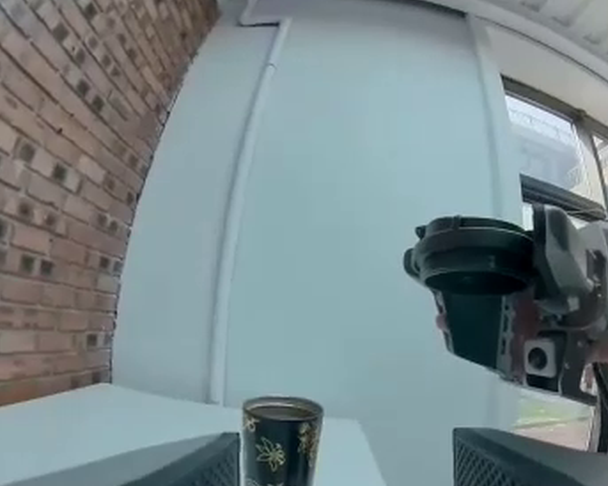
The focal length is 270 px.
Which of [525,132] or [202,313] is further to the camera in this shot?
[525,132]

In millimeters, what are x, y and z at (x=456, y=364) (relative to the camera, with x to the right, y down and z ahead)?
(458, 355, 664)

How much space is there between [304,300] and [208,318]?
0.30 meters

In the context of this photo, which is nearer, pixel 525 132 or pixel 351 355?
pixel 351 355

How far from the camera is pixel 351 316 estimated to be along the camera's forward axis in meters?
0.74

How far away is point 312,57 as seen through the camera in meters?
1.06

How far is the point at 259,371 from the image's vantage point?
2.374 ft

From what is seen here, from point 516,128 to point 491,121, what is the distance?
59.2 centimetres

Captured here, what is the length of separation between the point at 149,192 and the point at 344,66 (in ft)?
2.91

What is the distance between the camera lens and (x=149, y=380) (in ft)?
2.43

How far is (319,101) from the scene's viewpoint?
983 millimetres

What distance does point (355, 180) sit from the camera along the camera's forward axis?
34.37 inches

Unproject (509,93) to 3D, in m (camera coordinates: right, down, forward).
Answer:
(1.204, -1.000, 1.317)

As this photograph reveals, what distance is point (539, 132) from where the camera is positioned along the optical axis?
1.24 m

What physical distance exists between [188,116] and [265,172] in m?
0.44

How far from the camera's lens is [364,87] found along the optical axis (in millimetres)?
994

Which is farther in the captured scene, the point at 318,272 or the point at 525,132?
the point at 525,132
